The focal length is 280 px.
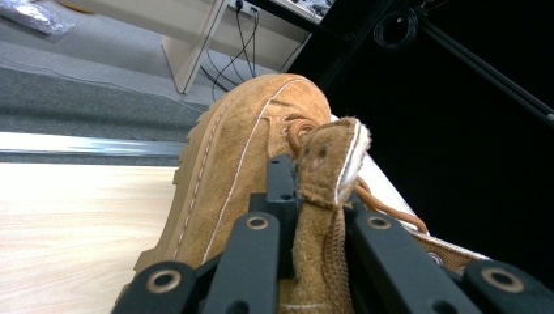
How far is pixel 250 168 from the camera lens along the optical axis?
0.451 feet

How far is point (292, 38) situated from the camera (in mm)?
1652

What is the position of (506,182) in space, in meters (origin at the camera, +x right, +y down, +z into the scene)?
(0.740, 0.081, 0.906)

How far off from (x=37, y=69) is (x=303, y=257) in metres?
1.663

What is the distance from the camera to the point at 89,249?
1.044ft

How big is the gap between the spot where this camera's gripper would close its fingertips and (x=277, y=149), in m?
0.033

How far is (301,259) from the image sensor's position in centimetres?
7.8

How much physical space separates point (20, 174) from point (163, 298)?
402 mm

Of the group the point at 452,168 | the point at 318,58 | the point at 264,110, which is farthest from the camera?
the point at 318,58

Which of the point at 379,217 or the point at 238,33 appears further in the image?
the point at 238,33

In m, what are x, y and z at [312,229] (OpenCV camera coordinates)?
(0.010, 0.021, 0.081)

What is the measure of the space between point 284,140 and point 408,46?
1.118 metres

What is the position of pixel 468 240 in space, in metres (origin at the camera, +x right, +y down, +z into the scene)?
(0.668, 0.289, 0.981)

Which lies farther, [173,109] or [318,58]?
[173,109]

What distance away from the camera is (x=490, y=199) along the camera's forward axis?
0.935 meters

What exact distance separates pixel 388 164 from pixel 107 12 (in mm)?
1396

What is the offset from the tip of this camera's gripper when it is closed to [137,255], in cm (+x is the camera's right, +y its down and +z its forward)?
(-17.8, 11.2, 22.8)

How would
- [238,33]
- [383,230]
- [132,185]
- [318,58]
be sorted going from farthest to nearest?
1. [238,33]
2. [318,58]
3. [132,185]
4. [383,230]

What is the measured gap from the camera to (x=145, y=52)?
180.1 centimetres

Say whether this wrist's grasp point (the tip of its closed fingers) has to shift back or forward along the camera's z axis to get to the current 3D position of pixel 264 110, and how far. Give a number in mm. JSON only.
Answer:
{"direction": "forward", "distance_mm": 47}

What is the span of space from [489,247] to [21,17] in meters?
2.270

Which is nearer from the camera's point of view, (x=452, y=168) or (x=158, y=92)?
(x=452, y=168)

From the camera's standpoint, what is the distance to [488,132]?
36.63 inches

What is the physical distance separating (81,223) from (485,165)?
111.2cm

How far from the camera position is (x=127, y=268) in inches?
12.80

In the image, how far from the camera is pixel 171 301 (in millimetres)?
50

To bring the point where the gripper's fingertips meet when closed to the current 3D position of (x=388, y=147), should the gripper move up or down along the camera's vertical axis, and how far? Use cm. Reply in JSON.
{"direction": "up", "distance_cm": 4.9}
